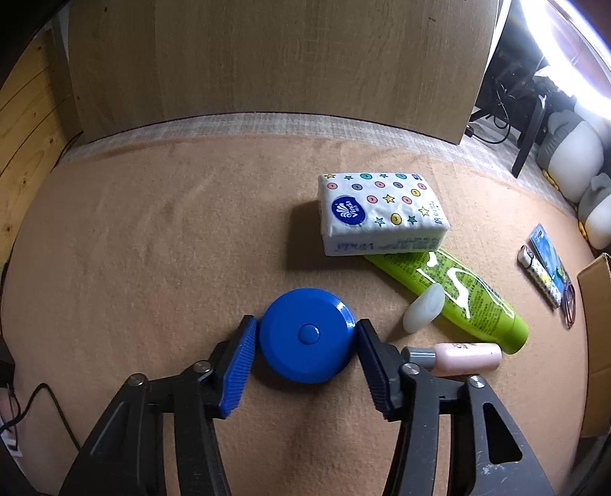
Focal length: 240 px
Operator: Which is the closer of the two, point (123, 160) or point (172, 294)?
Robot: point (172, 294)
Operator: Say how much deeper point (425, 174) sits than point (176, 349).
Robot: approximately 81 millimetres
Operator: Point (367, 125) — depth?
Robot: approximately 231 millimetres
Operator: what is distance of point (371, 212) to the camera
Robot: approximately 123 millimetres
